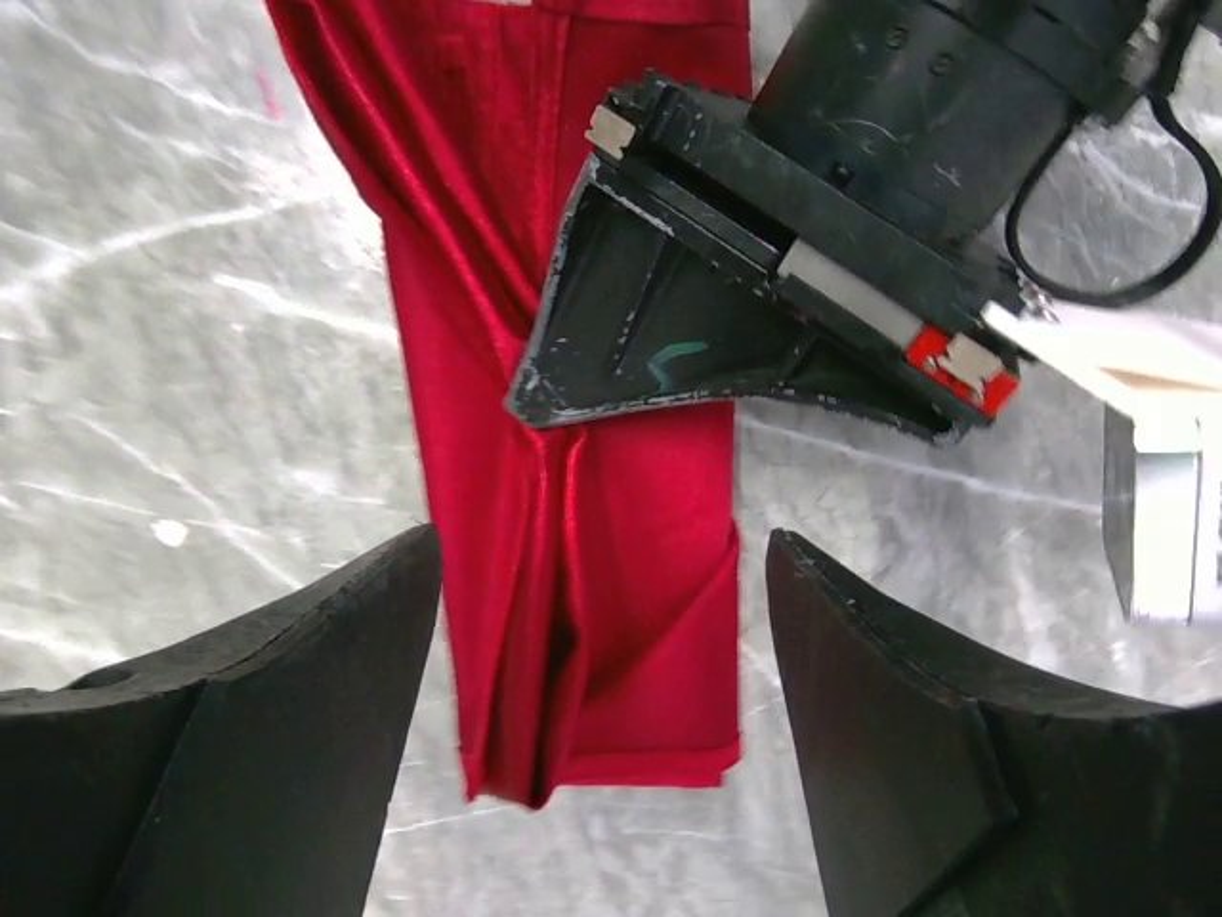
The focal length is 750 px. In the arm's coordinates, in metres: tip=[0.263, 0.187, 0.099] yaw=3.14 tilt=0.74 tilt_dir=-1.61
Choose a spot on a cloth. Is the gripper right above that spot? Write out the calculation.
Cloth: pixel (592, 535)
Going straight down, the gripper lands at: (602, 480)
Error right in the picture: about -0.003 m
Error up in the picture: about -0.017 m
Picture right, in the arm's axes = (cos(yaw), sin(yaw)) = (cos(3.14), sin(3.14)) = (-1.000, 0.002)
Picture up, in the arm's axes = (-sin(yaw), cos(yaw)) = (-0.002, -1.000)
Move = error right * picture right + error up * picture up = -0.003 * (-1.000, 0.002) + (-0.017) * (-0.002, -1.000) = (0.003, 0.017) m
Target = tip + move = (0.263, 0.187) + (0.003, 0.017) = (0.266, 0.204) m
Distance to move = sqrt(0.003^2 + 0.017^2) = 0.017 m
Lined up (within 0.02 m)? 0.017 < 0.02, so yes
